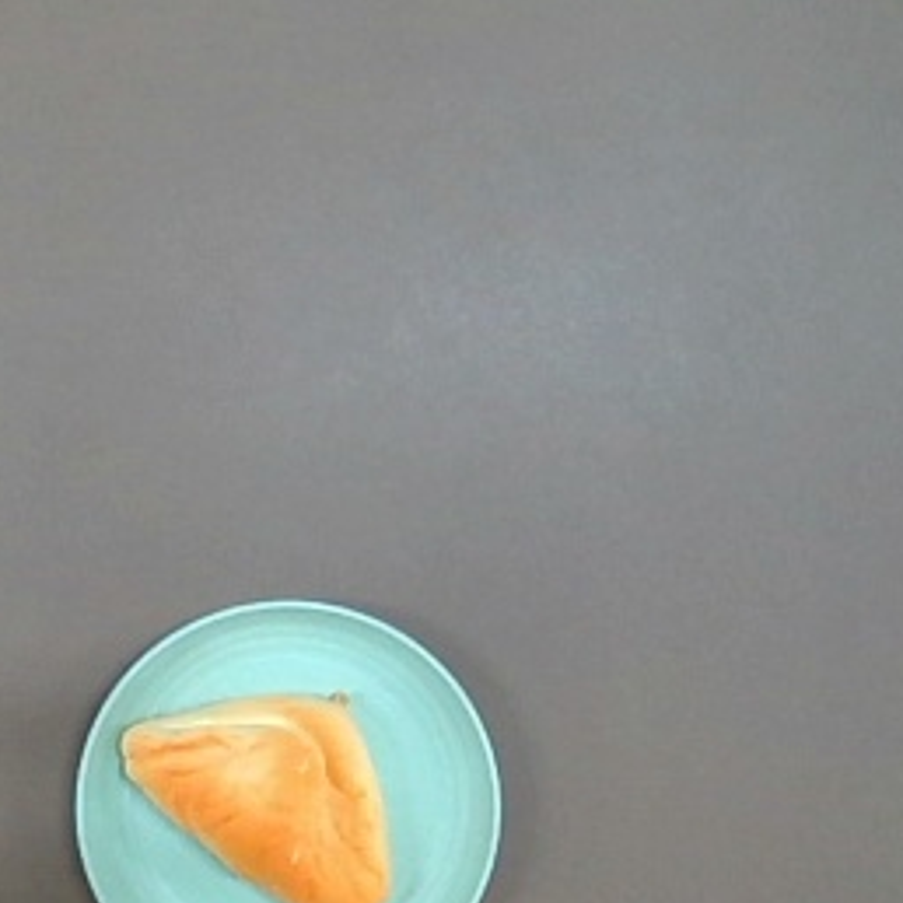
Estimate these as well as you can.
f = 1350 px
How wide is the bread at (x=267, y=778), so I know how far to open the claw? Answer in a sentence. The bread at (x=267, y=778) is roughly 9.5 centimeters across.
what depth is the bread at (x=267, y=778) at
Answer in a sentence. Seen from the camera, the bread at (x=267, y=778) lies at a depth of 62.0 centimeters.
